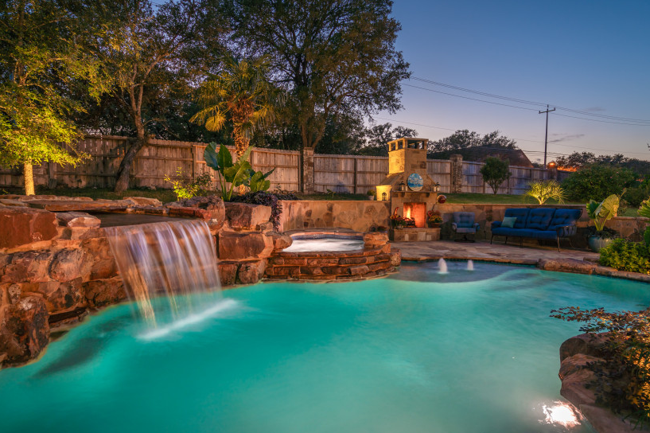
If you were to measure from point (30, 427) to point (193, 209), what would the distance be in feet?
12.2

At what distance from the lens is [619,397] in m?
2.23

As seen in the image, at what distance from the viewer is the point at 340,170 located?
59.3 feet

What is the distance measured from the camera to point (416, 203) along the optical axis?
11125 millimetres

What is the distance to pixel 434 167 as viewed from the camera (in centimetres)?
1977

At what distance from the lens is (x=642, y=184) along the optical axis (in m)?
13.9

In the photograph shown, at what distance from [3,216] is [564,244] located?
38.1 ft

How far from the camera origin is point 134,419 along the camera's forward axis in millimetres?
2566

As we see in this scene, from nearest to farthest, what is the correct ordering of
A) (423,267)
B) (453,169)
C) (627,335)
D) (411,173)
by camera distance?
(627,335), (423,267), (411,173), (453,169)

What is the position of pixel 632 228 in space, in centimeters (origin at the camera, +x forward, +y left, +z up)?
(828, -748, -28)

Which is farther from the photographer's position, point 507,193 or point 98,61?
point 507,193

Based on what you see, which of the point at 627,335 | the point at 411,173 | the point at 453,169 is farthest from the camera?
the point at 453,169

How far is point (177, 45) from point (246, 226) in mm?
10302

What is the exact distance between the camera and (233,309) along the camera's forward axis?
16.4 feet

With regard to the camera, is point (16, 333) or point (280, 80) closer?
point (16, 333)

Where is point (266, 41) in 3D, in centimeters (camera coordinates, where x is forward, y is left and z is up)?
(1741, 298, 882)

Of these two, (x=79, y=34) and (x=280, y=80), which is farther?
(x=280, y=80)

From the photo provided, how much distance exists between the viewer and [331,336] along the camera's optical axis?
4.17m

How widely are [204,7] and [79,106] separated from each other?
7002 millimetres

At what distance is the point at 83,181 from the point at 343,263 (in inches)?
440

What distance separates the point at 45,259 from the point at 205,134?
53.3ft

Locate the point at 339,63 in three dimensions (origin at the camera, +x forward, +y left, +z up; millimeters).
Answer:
(16058, -667, 7149)

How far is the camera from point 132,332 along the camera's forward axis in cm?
409
